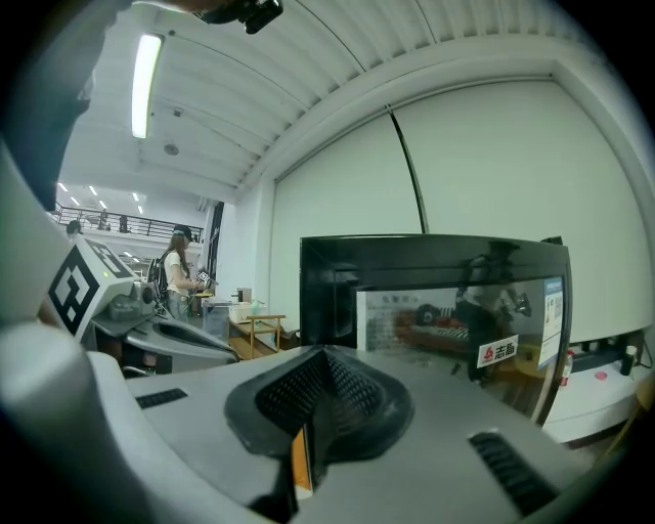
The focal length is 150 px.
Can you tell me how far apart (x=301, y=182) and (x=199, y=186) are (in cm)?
179.8

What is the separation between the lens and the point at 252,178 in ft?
6.282

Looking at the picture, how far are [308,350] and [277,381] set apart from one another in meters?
0.040

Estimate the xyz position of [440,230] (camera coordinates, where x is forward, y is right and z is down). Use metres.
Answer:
(0.786, 0.670, -0.202)

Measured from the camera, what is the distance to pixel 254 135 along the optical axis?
1415 mm

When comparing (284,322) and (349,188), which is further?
(284,322)

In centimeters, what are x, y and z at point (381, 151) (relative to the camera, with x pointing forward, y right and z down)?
(101.5, 42.0, -88.3)

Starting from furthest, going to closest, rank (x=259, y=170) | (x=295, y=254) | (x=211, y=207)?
(x=211, y=207) > (x=259, y=170) > (x=295, y=254)

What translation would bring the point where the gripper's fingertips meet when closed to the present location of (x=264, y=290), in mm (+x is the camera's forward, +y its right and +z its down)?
(1689, -759, 256)

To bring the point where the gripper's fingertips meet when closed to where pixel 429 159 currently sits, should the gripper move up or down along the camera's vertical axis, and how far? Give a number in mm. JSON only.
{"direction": "up", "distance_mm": 766}

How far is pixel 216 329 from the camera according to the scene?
134.2 cm

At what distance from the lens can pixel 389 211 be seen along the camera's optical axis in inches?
38.39

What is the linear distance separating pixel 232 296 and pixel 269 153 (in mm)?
1910

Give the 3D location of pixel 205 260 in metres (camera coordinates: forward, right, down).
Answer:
(3.932, -3.663, -0.133)

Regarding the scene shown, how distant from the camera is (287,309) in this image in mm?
1593

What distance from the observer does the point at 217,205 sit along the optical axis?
13.126 feet

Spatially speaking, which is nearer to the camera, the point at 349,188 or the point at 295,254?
the point at 349,188

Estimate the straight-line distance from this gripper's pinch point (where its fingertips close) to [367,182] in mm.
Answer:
1232

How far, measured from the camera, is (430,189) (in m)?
0.821

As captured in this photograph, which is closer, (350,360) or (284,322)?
(350,360)

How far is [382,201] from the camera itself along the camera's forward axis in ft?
3.315

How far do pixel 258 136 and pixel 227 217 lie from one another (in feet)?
5.810

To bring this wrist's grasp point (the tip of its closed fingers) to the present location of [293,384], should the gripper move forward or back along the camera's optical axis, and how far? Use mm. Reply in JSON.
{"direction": "back", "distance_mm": 36}

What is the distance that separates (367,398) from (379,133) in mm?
1564

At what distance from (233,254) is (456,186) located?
2.775m

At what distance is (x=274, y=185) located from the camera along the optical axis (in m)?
1.880

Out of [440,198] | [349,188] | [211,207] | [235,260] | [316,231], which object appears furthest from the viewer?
[211,207]
